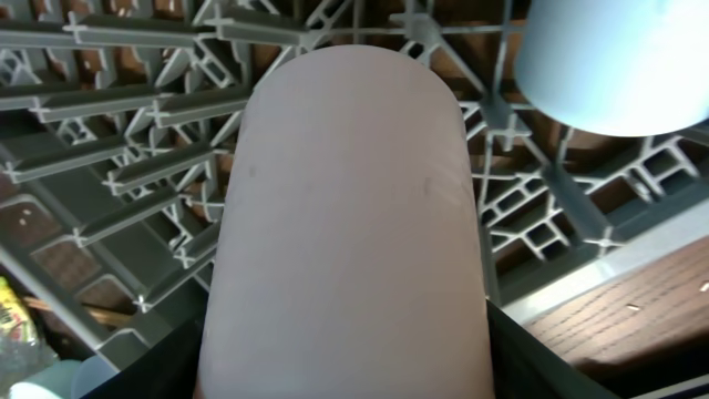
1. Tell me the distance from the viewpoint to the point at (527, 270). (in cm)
22.0 centimetres
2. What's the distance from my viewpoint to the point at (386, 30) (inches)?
7.6 inches
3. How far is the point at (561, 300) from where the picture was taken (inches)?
8.1 inches
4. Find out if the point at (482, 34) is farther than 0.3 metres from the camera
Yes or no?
no
